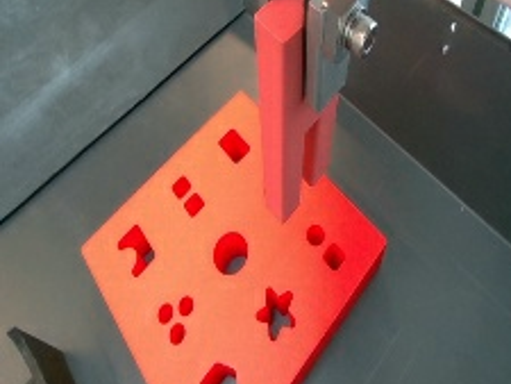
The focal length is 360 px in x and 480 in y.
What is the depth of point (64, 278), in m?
0.411
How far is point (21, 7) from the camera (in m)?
0.461
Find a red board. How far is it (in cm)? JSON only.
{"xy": [194, 269], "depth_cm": 35.4}
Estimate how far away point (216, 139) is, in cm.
42.3
